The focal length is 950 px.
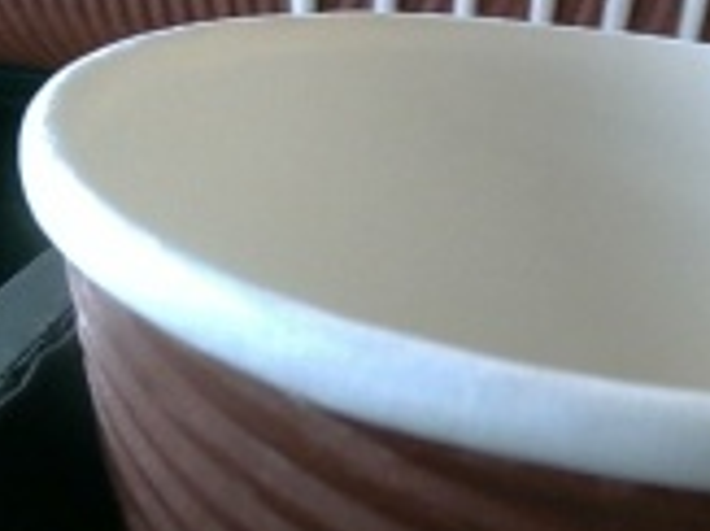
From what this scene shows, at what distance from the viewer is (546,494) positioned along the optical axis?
4.4 cm

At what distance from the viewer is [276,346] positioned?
0.147 ft

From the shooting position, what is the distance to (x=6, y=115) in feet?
5.000

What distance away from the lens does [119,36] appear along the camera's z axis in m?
0.180

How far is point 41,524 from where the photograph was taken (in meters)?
0.074

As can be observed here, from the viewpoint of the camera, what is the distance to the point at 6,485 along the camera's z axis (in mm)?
70

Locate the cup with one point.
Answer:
[625,346]

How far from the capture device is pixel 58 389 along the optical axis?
0.249 ft

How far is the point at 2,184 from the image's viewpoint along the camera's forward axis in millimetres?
1487
